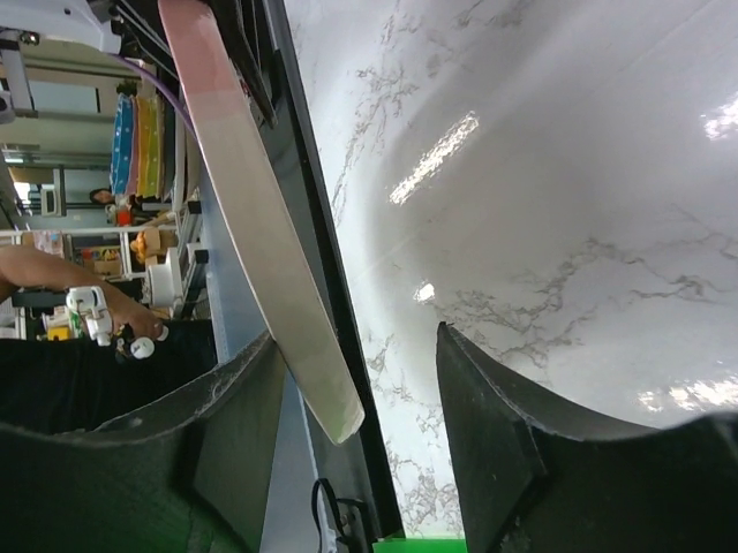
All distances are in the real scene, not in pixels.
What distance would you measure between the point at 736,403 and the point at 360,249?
25.6cm

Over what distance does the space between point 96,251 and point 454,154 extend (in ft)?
13.163

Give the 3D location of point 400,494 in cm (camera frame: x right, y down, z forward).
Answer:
(2.5, 16.3, 33.7)

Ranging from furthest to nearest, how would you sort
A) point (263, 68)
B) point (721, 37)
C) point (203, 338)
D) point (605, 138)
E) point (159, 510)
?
point (203, 338) > point (263, 68) > point (605, 138) > point (721, 37) > point (159, 510)

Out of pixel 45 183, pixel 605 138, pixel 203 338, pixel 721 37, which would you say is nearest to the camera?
pixel 721 37

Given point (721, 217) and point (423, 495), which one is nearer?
point (721, 217)

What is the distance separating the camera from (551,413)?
0.262 ft

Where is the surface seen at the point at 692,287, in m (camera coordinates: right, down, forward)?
(0.112, 0.003, 0.153)

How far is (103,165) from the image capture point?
4995 millimetres

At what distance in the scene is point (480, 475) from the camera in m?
0.095

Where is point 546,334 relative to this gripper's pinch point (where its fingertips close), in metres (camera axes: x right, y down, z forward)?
(0.085, 0.006, 0.060)

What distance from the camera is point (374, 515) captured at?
0.372 metres

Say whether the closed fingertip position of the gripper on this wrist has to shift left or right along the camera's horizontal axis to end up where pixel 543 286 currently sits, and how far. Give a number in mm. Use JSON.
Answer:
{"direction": "right", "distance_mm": 84}

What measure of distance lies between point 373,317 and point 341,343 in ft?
0.230

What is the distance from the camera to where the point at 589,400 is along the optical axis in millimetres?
192

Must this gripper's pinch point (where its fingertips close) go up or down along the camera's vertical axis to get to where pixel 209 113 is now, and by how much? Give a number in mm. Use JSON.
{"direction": "up", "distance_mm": 67}

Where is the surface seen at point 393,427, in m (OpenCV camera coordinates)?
(0.020, 0.113, 0.337)

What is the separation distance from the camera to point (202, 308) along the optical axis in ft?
3.570

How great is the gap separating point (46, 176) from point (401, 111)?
5.620 metres

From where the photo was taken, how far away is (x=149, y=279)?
1098mm

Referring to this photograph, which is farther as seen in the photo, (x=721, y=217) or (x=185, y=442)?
(x=721, y=217)

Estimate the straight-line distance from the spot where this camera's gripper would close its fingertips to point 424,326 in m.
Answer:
0.148

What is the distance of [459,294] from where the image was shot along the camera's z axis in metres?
0.259

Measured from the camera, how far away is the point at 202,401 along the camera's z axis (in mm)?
87

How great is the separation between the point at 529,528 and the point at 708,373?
122 mm

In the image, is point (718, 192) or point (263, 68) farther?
point (263, 68)

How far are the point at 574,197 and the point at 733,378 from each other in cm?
8.6
